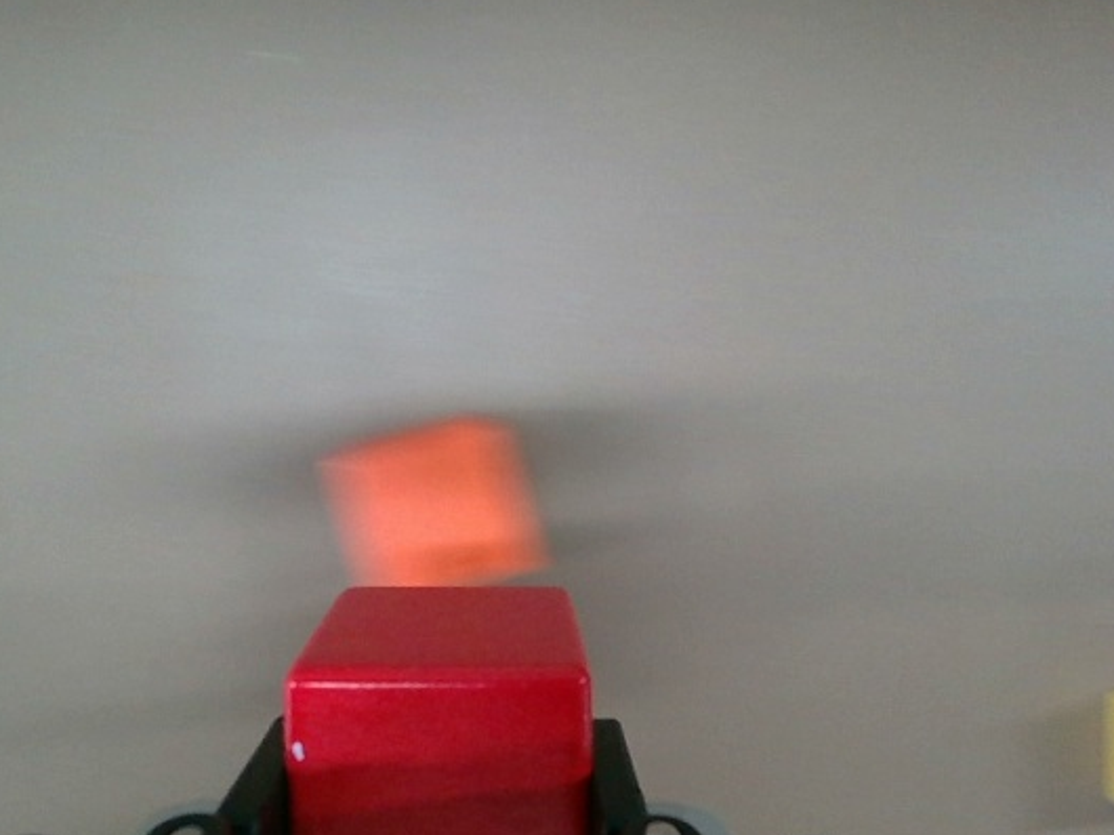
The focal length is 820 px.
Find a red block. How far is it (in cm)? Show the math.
Pixel: (436, 701)
Edges: (289, 766), (591, 766)
Apparent size = 591 - 289 = 302 px
Actual size ≈ 5.1 cm
Distance = focal length · actual size / apparent size = 820 · 5.1 / 302 = 13.8 cm
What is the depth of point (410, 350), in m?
0.302
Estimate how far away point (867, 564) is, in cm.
32.7
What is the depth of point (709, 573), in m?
0.322
